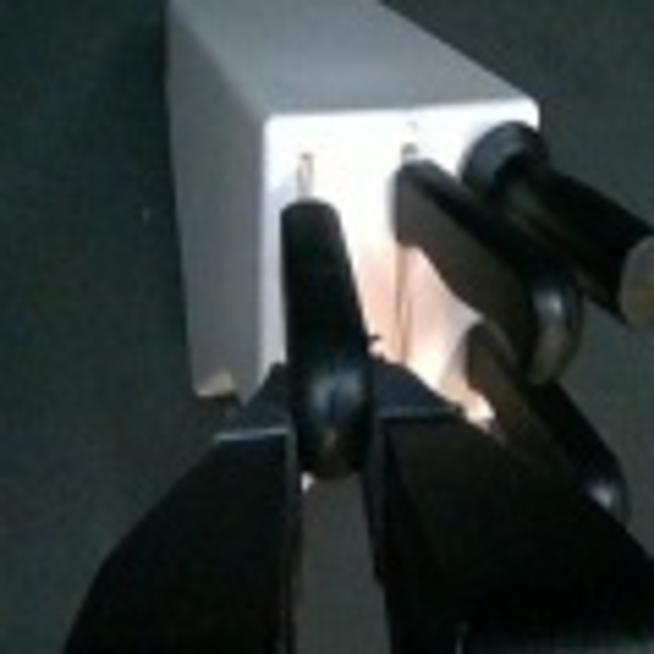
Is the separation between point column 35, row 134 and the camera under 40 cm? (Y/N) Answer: Y.
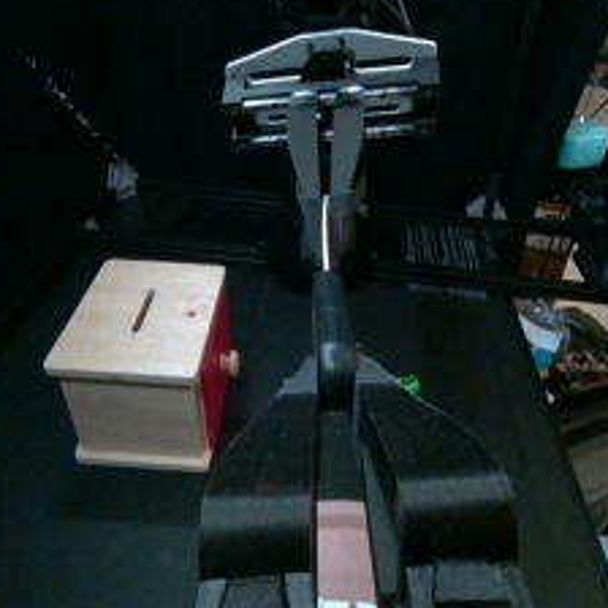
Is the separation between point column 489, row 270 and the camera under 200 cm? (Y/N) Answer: Y.
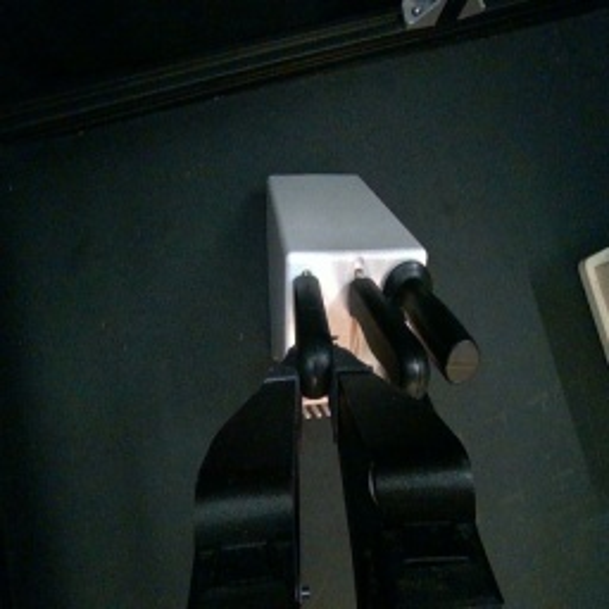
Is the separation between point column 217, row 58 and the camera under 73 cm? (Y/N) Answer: Y.
